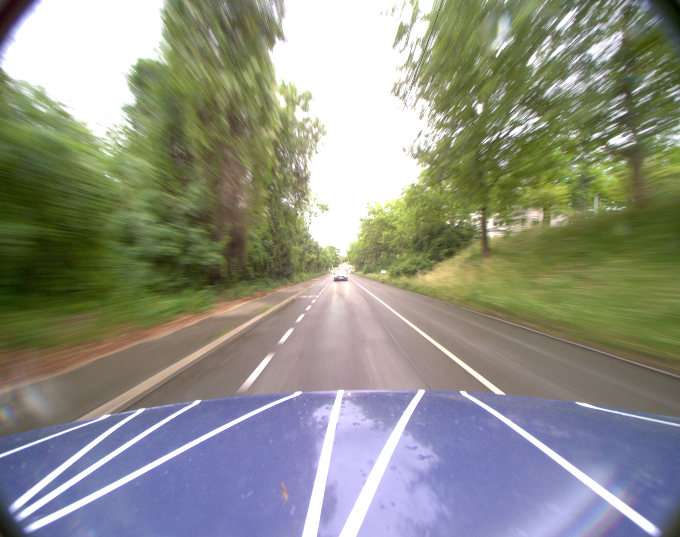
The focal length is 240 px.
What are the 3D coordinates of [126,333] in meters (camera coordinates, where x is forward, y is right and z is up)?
(5.16, -4.64, -1.34)

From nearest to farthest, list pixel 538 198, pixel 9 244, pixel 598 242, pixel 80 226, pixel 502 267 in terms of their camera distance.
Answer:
pixel 9 244 → pixel 80 226 → pixel 598 242 → pixel 502 267 → pixel 538 198

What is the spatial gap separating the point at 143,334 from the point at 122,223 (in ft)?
12.4

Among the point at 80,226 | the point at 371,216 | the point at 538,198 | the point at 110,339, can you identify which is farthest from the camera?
the point at 371,216

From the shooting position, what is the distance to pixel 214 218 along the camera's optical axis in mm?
8501

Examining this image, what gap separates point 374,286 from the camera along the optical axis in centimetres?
2231

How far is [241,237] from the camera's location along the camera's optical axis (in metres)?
9.45

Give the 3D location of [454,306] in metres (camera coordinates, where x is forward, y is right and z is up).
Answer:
(10.85, 5.13, -1.62)

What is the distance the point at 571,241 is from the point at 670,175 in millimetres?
14569

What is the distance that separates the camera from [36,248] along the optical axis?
164 inches

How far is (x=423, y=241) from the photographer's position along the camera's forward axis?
79.7 feet

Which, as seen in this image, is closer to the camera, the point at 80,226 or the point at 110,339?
the point at 80,226

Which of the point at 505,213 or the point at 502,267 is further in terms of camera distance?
the point at 502,267

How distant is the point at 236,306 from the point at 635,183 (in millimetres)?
16310

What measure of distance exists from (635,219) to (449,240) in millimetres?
13498

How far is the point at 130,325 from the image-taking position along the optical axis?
17.6 ft

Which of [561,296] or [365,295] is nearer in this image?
[561,296]

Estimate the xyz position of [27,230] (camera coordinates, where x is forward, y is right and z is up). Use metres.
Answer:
(3.88, -5.11, 0.66)

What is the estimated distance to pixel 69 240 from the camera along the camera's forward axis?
4301mm

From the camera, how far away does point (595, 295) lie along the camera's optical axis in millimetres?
6348

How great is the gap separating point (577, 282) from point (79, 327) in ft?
43.4

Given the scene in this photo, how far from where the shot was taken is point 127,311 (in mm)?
5364

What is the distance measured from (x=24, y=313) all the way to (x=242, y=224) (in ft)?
19.7
